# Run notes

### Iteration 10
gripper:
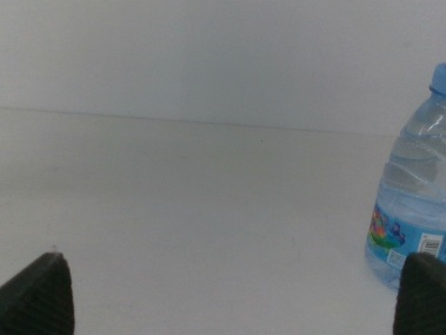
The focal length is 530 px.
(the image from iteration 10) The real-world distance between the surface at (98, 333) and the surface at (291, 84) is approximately 38 cm.
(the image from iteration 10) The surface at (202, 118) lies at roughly 64 cm from the camera.

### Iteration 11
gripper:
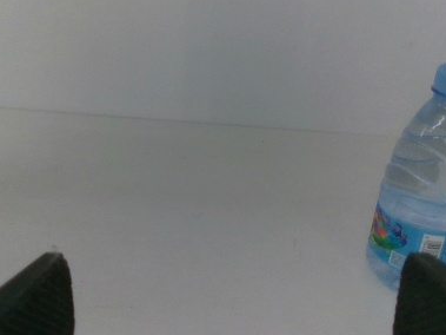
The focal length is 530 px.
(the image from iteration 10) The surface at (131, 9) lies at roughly 58 cm from the camera.
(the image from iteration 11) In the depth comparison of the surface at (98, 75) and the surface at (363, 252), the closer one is the surface at (363, 252).
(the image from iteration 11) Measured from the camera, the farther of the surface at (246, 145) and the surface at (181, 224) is the surface at (246, 145).
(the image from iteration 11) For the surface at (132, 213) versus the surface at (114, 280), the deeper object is the surface at (132, 213).
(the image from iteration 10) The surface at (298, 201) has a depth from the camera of 51 cm.
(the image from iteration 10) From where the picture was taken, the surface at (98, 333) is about 34 cm away.
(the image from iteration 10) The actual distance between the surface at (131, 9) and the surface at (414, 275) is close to 53 cm.
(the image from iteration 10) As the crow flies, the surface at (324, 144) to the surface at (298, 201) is 14 cm.
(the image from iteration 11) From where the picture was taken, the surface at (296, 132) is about 66 cm away.
